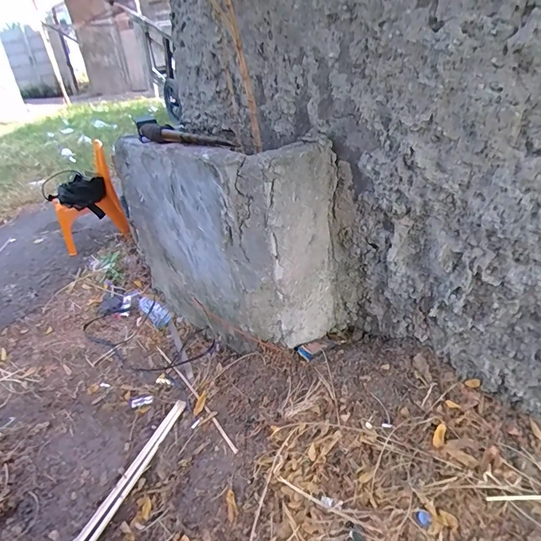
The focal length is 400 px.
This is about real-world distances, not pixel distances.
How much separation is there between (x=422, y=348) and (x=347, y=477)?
0.370 m

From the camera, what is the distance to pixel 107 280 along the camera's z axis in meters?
1.597

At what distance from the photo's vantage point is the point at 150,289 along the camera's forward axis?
1.517 meters

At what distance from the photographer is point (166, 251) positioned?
49.43 inches

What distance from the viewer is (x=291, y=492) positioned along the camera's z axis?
82.4 centimetres

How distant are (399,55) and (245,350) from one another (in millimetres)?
815

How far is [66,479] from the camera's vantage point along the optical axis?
94.9 centimetres

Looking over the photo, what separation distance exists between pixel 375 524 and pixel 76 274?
1384 millimetres

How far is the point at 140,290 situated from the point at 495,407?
1.216m

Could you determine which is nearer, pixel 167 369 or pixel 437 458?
pixel 437 458

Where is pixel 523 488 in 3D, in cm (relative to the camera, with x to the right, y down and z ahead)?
(48.2, 41.5, 75.5)

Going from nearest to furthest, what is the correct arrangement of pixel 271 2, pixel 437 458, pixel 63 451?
pixel 437 458
pixel 271 2
pixel 63 451

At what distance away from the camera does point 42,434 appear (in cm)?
106.6

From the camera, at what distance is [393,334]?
1.061 metres

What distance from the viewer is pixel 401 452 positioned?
836 millimetres

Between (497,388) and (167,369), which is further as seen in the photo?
(167,369)

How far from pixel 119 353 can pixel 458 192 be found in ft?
3.528

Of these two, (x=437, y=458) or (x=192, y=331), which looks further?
(x=192, y=331)

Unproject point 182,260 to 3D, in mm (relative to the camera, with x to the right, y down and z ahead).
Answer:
(-263, -31, 1188)

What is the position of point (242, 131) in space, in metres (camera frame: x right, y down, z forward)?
(-0.081, -0.393, 1.126)

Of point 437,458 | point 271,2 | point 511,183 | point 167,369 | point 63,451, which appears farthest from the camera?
point 167,369

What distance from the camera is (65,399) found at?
3.774 feet

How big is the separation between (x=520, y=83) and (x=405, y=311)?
54.9cm
